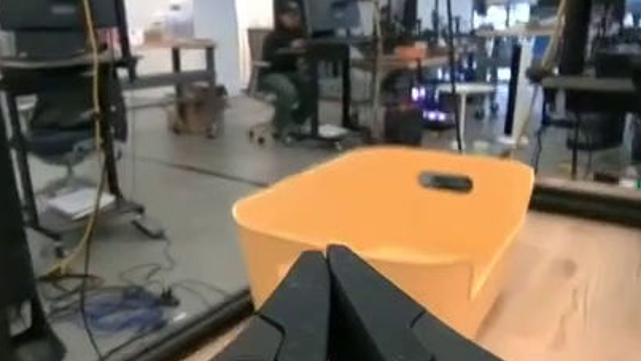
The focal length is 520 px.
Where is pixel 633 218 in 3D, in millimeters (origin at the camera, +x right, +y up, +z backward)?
(394, -49, -680)

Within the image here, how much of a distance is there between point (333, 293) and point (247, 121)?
17.867 feet

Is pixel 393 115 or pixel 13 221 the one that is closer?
pixel 13 221

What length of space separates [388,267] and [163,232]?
2854 mm

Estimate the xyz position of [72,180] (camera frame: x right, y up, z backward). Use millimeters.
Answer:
(-1625, 0, -3238)

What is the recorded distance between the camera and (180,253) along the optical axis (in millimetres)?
2728

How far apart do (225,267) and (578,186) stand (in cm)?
201.4

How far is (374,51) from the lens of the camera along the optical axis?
464.8cm

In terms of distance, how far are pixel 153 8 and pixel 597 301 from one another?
16.378 ft

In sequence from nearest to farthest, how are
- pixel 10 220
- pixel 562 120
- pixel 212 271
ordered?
1. pixel 562 120
2. pixel 10 220
3. pixel 212 271

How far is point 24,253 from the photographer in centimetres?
170.7

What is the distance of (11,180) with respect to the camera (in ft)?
5.33

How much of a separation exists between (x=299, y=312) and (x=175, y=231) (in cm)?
309.3

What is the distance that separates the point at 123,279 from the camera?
2434mm

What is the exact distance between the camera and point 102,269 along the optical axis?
2524 millimetres

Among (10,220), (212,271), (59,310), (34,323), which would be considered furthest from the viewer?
(212,271)

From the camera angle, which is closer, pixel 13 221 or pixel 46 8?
pixel 13 221

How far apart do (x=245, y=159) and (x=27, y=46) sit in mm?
2502

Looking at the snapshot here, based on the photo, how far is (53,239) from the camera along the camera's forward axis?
9.178 feet

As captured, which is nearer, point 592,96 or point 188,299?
point 592,96

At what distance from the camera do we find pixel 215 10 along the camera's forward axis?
16.960 feet

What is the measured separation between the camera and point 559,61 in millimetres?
1170

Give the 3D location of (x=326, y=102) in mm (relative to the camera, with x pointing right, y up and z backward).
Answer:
(46, 738, -4927)
